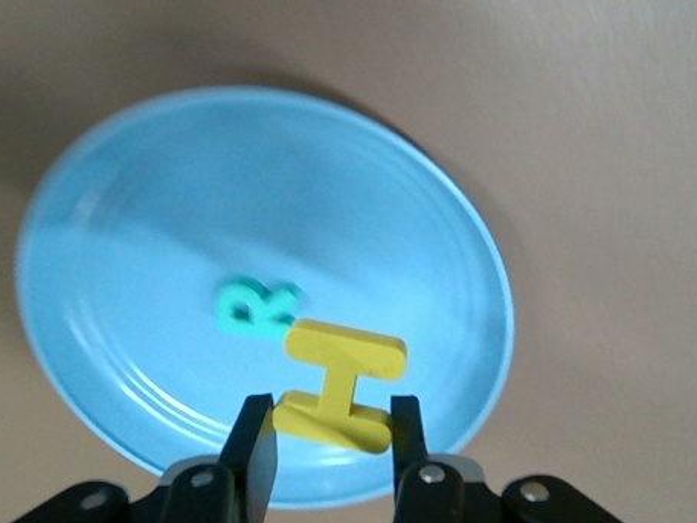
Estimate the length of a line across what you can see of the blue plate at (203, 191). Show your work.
Physical span ≈ 18.7 cm
Edges: (19, 293), (499, 256)
Span in the image = sqrt((499 - 19)^2 + (293 - 256)^2) = 481 px
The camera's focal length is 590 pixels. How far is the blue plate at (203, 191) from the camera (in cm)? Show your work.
Depth = focal length * physical span / span in the image = 590 * 18.7 / 481 = 22.9 cm
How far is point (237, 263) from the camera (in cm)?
24.5
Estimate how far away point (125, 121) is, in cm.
20.0
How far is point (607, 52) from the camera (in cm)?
20.7
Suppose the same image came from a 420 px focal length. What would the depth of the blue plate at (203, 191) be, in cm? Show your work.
Depth = focal length * physical span / span in the image = 420 * 18.7 / 481 = 16.3 cm
